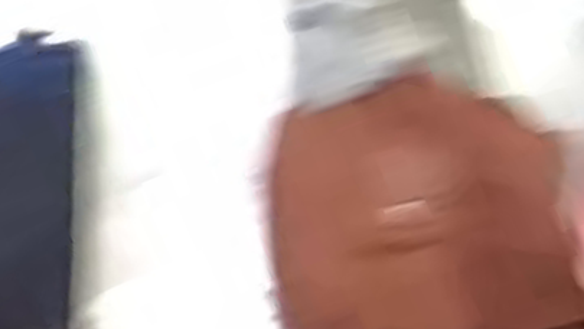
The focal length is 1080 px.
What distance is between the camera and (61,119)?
48.1 cm

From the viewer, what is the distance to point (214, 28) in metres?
0.73

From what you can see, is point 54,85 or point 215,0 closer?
point 54,85

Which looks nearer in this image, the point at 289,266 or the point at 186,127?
the point at 289,266

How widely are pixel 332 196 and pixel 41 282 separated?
0.422 feet

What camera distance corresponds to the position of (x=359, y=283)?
445 millimetres

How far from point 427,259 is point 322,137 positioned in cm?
7.3

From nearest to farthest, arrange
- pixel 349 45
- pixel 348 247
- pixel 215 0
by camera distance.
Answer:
pixel 348 247 → pixel 349 45 → pixel 215 0

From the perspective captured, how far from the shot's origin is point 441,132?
0.47 metres

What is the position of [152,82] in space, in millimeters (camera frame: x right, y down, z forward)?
(-96, -56, 743)

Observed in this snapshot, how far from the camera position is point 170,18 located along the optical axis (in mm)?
732

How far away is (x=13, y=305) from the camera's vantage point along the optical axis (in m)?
0.46

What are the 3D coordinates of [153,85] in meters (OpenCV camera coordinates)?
(-0.095, -0.054, 0.744)

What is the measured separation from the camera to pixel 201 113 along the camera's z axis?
747 mm

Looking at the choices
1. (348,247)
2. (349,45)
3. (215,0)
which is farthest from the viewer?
(215,0)

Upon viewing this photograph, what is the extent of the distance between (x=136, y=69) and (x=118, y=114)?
1.31 inches

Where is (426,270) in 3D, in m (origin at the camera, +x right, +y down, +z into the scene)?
(0.054, 0.043, 0.438)

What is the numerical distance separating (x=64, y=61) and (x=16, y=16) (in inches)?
10.11

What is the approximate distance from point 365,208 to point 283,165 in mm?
44

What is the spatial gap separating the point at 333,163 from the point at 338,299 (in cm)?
5.8

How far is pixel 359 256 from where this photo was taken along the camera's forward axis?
1.462 ft

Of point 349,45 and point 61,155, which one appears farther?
point 349,45

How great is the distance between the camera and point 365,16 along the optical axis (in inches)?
20.56
